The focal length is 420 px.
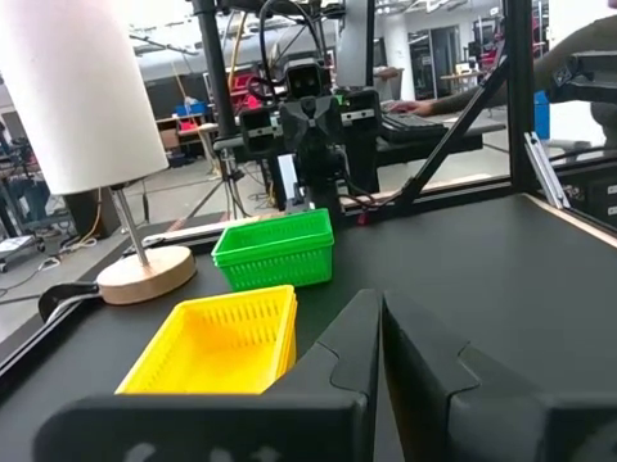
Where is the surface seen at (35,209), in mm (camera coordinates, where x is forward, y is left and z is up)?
(3869, 2409, 187)

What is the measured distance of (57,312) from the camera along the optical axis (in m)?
0.560

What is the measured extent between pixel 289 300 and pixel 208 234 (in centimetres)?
41.0

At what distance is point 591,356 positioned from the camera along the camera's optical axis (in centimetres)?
30.2

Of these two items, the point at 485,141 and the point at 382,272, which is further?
the point at 485,141

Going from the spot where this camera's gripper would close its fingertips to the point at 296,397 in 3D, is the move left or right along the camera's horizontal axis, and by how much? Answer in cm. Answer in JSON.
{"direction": "left", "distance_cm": 2.0}

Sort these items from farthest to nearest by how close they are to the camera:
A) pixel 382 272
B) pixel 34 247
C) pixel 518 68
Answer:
1. pixel 34 247
2. pixel 518 68
3. pixel 382 272

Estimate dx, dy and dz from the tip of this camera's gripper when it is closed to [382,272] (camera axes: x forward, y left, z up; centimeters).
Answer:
(40.2, -7.3, -3.2)

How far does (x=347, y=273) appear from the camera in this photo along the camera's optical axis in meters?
0.530

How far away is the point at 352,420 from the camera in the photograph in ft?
0.113

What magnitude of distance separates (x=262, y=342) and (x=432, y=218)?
1.150 ft

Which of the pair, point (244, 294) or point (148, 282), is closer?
point (244, 294)

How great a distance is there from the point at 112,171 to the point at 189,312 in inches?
9.96

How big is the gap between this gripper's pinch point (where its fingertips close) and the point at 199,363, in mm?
329

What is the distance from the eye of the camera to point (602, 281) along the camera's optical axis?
38.1cm

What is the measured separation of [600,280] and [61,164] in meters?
0.626

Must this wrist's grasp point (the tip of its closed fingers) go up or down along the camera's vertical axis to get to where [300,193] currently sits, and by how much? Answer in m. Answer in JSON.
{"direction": "up", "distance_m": 0.087}

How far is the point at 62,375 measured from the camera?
43.7cm

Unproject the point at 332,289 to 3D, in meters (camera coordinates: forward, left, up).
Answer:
(0.501, -0.030, -0.071)

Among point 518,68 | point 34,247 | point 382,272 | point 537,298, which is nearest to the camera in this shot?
point 537,298

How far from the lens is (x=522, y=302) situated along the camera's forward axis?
0.380 m

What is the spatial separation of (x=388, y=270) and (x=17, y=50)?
1.608 feet

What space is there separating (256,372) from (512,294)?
25.8cm

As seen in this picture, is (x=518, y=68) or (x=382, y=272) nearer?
(x=382, y=272)

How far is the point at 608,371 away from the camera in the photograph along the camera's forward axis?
0.936 ft

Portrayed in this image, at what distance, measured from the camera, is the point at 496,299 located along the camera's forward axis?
395 mm

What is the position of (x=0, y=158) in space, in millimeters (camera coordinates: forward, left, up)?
(3481, 2428, 575)
